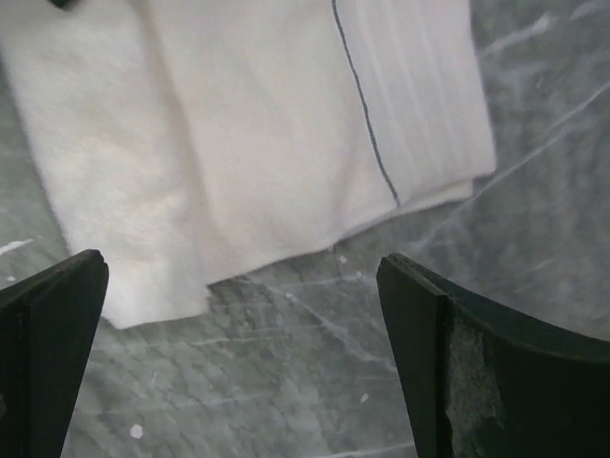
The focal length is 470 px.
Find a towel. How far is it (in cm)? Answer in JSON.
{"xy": [248, 93], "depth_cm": 23.2}
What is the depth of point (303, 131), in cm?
23.7
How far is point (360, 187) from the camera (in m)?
0.25
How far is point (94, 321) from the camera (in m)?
0.14
